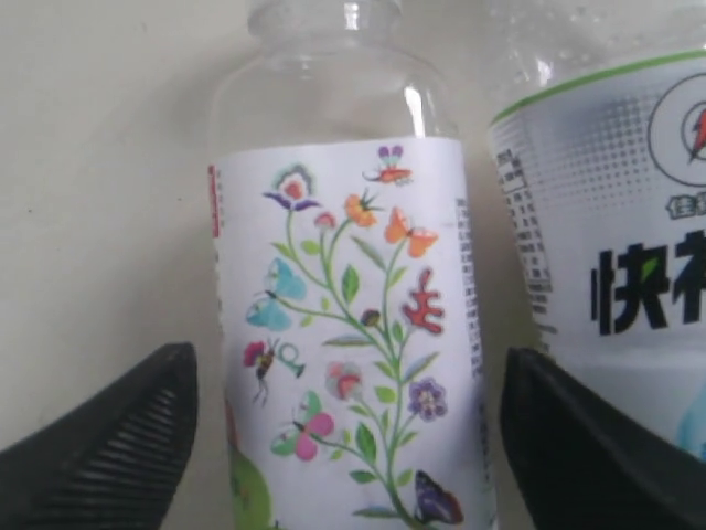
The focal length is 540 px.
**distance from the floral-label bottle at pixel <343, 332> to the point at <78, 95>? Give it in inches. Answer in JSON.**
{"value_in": 5.5}

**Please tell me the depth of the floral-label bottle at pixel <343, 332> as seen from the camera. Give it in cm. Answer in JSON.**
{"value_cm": 11.4}

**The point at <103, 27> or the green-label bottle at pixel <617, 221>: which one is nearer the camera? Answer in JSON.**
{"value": "green-label bottle at pixel <617, 221>"}

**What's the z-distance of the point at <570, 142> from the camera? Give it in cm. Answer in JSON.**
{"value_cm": 11.4}

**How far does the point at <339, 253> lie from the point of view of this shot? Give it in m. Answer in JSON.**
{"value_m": 0.114}

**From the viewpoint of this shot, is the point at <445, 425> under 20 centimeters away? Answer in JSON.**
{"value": true}

